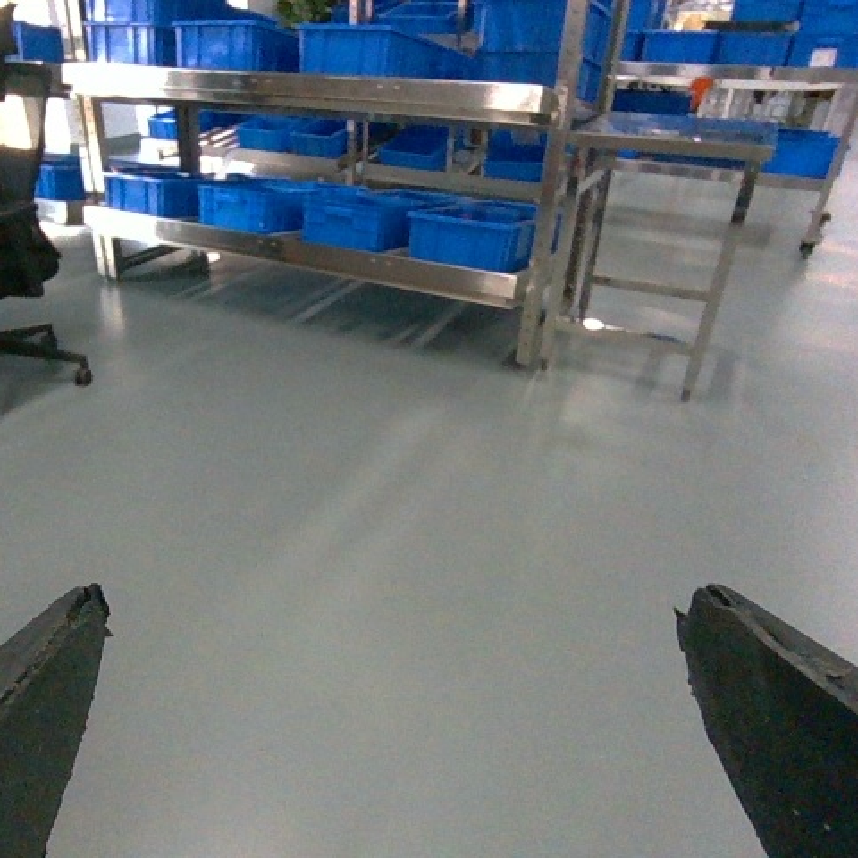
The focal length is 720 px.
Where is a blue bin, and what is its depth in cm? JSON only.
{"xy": [485, 236], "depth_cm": 223.0}
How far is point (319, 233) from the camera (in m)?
2.557
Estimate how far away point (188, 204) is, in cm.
282.6
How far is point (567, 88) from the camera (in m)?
2.019
